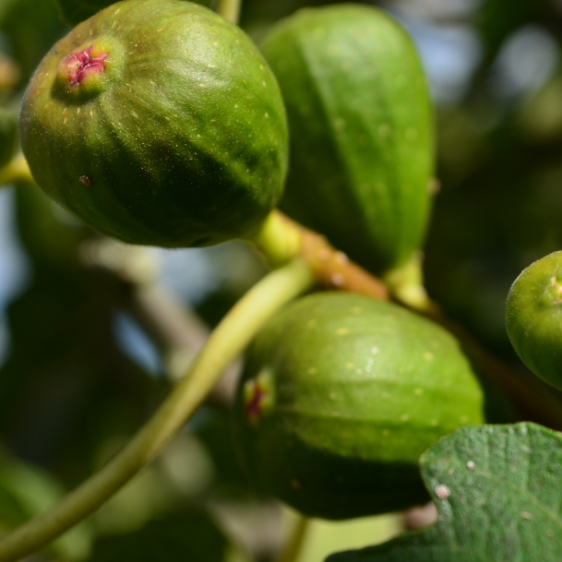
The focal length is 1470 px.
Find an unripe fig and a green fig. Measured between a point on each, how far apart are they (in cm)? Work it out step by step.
Unripe fig: pixel (158, 125), depth ≈ 22.1 cm
Green fig: pixel (355, 130), depth ≈ 28.3 cm
Gap across the image ≈ 3.0 cm
Depth gap = 28.3 - 22.1 = 6.2 cm
Distance = √(gap across the image² + depth gap²) = √(3.0² + 6.2²) = 6.9 cm
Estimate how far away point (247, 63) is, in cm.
23.1
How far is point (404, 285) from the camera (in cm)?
28.6
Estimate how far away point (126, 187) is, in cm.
22.3
